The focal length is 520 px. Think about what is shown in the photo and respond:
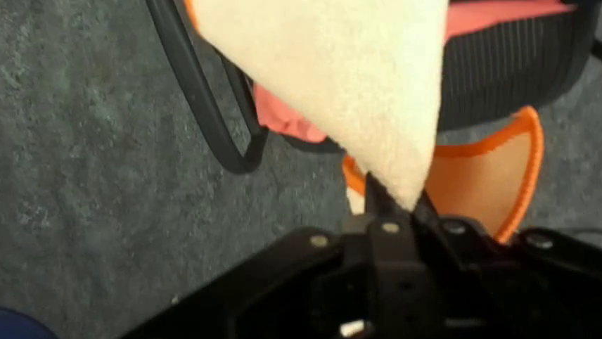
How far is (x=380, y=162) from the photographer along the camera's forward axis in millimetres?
157

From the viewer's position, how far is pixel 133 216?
1.69 meters

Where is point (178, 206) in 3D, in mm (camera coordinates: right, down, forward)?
(-391, 116, 1642)

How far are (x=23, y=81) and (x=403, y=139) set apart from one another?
1.53m

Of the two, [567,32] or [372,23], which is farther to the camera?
[567,32]

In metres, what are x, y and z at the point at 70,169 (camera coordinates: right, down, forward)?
(-0.717, 0.000, 1.596)

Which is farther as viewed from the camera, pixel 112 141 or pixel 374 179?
pixel 112 141

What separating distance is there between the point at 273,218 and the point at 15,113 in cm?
82.4

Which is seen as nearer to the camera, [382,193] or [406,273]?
[406,273]

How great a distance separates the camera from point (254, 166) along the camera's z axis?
2.506 ft

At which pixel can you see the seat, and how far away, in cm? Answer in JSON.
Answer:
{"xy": [506, 74], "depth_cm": 82.9}

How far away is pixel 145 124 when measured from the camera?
147.8 cm

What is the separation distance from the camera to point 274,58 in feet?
0.57

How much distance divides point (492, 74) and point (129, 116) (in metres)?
1.02

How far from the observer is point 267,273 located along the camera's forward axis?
109 mm

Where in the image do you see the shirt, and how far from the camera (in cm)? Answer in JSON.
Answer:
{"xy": [501, 15], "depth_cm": 68.6}

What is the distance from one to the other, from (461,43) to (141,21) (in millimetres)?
853

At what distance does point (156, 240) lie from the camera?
1.74 metres

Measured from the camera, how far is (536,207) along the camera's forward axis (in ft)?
4.88
